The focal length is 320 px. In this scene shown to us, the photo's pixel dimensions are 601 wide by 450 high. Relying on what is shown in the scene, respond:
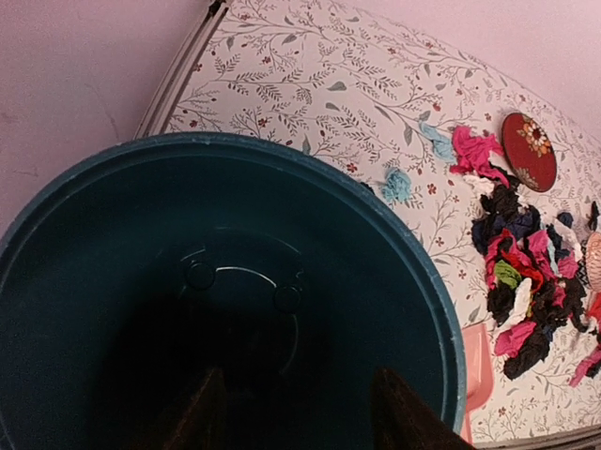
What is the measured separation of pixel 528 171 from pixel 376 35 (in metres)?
0.371

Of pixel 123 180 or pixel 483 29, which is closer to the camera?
pixel 123 180

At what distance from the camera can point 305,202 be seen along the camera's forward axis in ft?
0.553

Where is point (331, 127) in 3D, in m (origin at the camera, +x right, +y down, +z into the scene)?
(0.047, -0.134, 0.442)

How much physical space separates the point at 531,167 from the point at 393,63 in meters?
0.321

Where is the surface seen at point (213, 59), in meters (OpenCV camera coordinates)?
(-0.130, -0.249, 0.440)

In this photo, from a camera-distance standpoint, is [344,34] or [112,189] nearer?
[112,189]

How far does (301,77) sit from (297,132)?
98 mm

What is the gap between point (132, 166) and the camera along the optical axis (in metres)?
0.131

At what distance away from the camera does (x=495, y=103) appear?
0.506 m

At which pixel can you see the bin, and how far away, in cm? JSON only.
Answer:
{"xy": [357, 244], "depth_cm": 17.0}

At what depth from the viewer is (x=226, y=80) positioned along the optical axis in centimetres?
43.6

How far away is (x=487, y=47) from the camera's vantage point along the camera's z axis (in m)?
0.486

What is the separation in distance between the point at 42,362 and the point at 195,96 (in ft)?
1.295

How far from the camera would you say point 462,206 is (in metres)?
0.449

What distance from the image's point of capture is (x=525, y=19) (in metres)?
0.386

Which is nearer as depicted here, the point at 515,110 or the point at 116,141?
the point at 116,141

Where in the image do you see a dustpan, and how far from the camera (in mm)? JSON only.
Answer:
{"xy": [473, 370], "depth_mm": 398}

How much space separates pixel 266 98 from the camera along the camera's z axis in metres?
0.438
